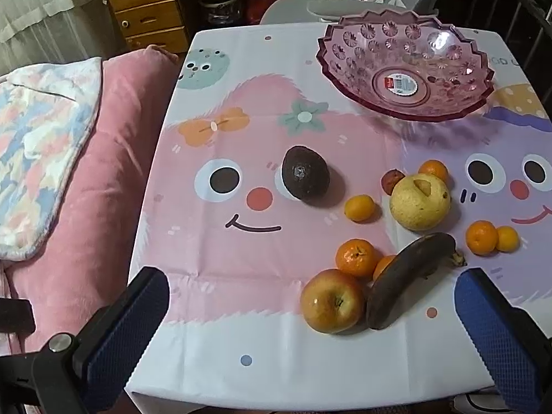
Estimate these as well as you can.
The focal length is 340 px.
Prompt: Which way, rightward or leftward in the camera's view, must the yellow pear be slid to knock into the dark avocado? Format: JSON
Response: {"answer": "leftward"}

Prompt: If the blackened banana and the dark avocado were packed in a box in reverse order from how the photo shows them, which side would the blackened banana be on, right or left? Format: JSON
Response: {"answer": "left"}

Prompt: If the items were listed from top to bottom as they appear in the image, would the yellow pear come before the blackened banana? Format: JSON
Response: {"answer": "yes"}

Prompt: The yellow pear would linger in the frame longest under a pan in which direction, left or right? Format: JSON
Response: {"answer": "right"}

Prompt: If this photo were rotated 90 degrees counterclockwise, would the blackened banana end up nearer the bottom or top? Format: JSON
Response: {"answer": "top"}

